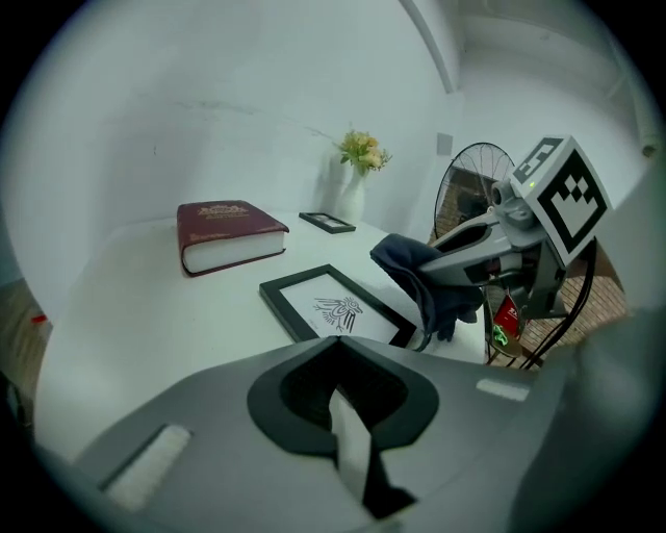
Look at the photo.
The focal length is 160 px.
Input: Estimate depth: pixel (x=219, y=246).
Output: Pixel (x=219, y=246) sits about 17.2cm away.
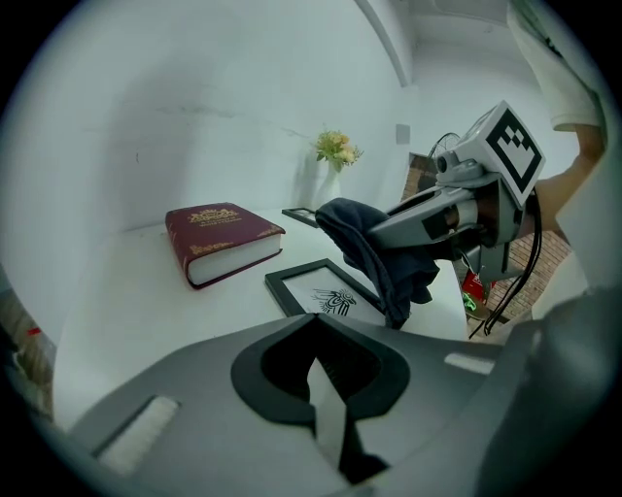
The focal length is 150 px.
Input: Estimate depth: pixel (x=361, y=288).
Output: Pixel (x=361, y=288) sits about 19.8cm away.
